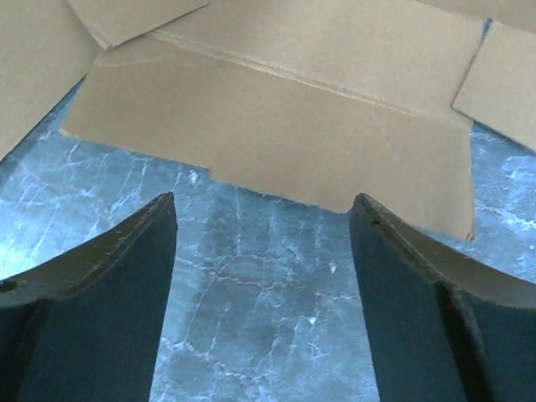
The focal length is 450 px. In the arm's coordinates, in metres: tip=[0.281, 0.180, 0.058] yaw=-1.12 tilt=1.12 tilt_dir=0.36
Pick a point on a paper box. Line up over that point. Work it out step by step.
Paper box: at (268, 23)
Spot straight below the gripper: (243, 215)
Gap right in the image ≈ 0.010 m
Gap up in the image ≈ 0.090 m
Image right, in the arm's axes = (cos(yaw), sin(yaw)) = (cos(-1.12), sin(-1.12)) = (0.436, -0.900)
Image up, in the arm's axes = (-sin(yaw), cos(yaw)) = (0.900, 0.436)
Move = gap right · image right + gap up · image up = 0.010 · (0.436, -0.900) + 0.090 · (0.900, 0.436) = (0.085, 0.030) m
New position = tip + move = (0.281, 0.180) + (0.085, 0.030) = (0.366, 0.210) m
Distance to move = √(0.085² + 0.030²) = 0.090 m
Lined up before moving (within 0.02 m)? 0.090 ≥ 0.02, so no
